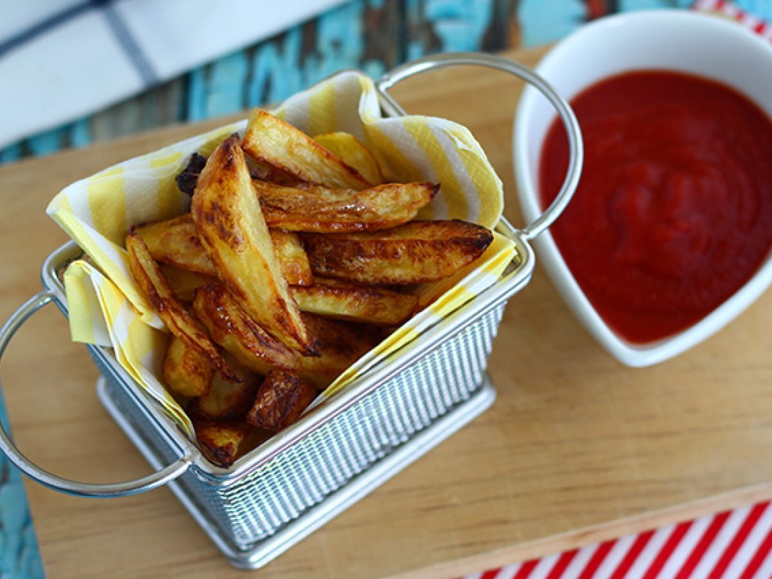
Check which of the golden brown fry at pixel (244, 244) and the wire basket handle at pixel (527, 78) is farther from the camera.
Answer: the wire basket handle
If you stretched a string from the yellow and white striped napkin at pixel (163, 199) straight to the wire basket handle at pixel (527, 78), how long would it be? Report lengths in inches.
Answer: 4.1 inches
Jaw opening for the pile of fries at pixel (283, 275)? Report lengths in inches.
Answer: 3.0 inches
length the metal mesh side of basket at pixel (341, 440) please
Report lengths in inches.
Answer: 3.9 inches
